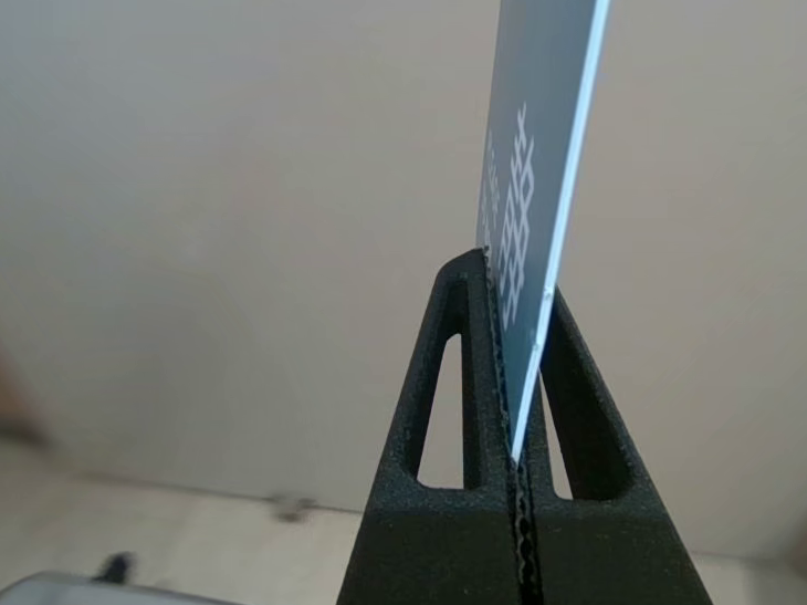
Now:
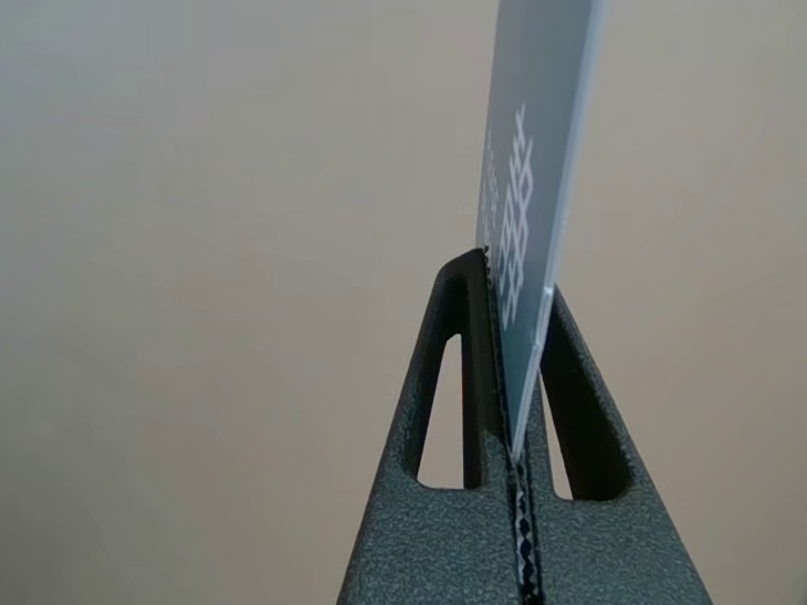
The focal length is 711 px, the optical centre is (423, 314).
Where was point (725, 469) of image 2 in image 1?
[766, 311]
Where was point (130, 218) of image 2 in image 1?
[98, 34]
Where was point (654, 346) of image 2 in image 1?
[690, 176]
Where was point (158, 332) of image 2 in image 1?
[151, 158]
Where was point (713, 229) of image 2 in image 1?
[772, 33]
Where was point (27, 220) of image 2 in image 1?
out of view
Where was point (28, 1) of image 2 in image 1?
out of view
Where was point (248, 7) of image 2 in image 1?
out of view
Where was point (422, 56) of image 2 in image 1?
out of view
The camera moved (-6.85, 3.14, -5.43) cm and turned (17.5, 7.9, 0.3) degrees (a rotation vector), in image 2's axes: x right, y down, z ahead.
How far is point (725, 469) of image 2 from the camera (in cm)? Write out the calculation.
Same point in image 1: (766, 311)
Lens distortion: small
Corrected for the turn = (766, 311) rotated by (-17.5, -7.9, -0.3) degrees = (664, 527)
Disparity in x = 664 - 725 = -61 px
Pixels from centre = 664 - 423 = 241 px
Depth = (focal length * move right - pixels from centre * move ahead) / disparity = (711 * (-6.85) - 241 * (-5.43)) / (-61) = (-4870.35 - (-1308.63)) / (-61) = -3561.72 / (-61) = 58.4 cm
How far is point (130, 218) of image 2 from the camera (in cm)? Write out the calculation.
Same point in image 1: (98, 34)
Lens distortion: small
Corrected for the turn = (98, 34) rotated by (-17.5, -7.9, -0.3) degrees = (-2, 255)
Disparity in x = -2 - 130 = -132 px
Pixels from centre = -2 - 423 = -425 px
Depth = (focal length * move right - pixels from centre * move ahead) / disparity = (711 * (-6.85) - (-425) * (-5.43)) / (-132) = (-4870.35 - 2307.75) / (-132) = -7178.1 / (-132) = 54.4 cm
